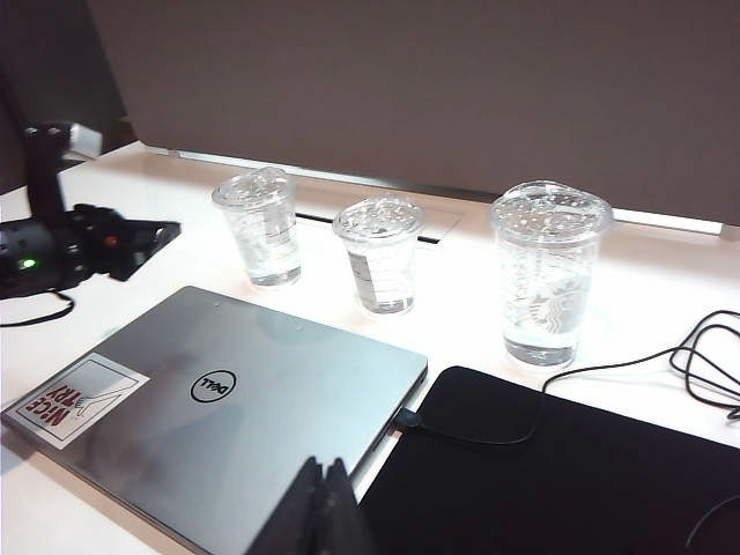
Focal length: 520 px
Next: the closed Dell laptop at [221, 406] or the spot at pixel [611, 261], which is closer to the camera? the closed Dell laptop at [221, 406]
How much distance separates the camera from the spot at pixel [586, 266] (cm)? 41.6 centimetres
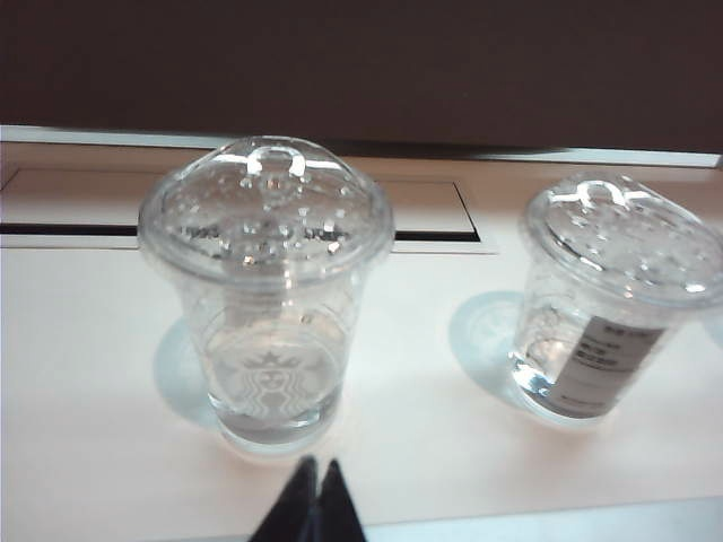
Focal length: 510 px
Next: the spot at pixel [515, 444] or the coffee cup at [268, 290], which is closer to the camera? the coffee cup at [268, 290]
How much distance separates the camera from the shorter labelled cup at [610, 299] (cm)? 21.6 centimetres
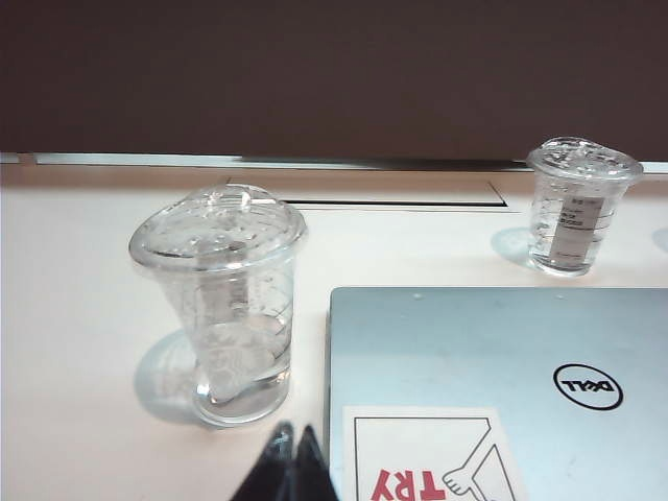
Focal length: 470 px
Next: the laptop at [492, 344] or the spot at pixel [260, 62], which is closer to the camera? the laptop at [492, 344]
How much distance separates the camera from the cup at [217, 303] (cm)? 24.0 centimetres
